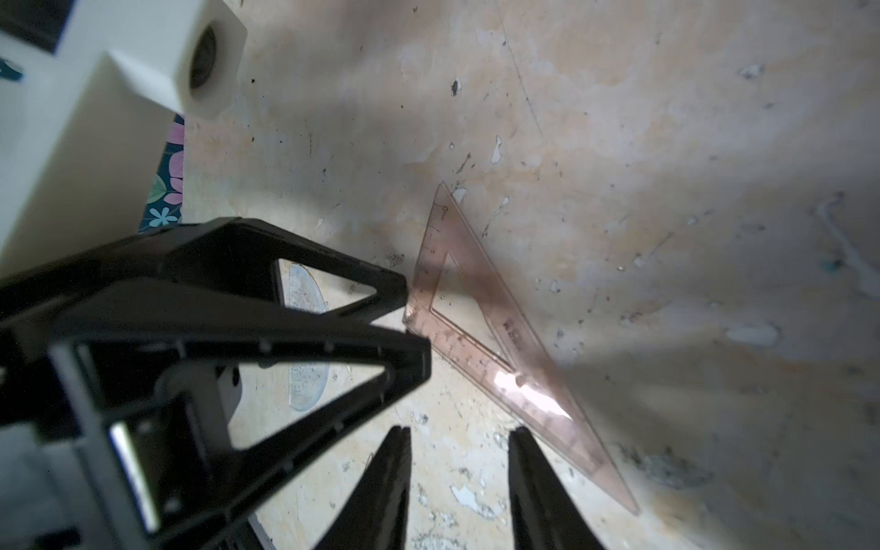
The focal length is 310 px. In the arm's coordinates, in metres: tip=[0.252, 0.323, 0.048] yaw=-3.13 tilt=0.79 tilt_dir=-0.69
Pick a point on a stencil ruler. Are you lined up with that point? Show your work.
Stencil ruler: pixel (520, 381)
Going straight down, the gripper lands at: (514, 401)
Error right in the picture ≈ 0.002 m
Error up in the picture ≈ 0.008 m
Picture right, in the arm's axes = (cos(yaw), sin(yaw)) = (cos(-3.13), sin(-3.13)) = (-1.000, -0.012)
Picture up, in the arm's axes = (-sin(yaw), cos(yaw)) = (0.012, -1.000)
Move = error right × picture right + error up × picture up = 0.002 × (-1.000, -0.012) + 0.008 × (0.012, -1.000) = (-0.002, -0.008) m
Target = tip + move = (0.252, 0.323) + (-0.002, -0.008) = (0.250, 0.315) m
Length of the move = √((-0.002)² + (-0.008)²) = 0.008 m
Lined up (within 0.02 m)? 0.008 < 0.02, so yes
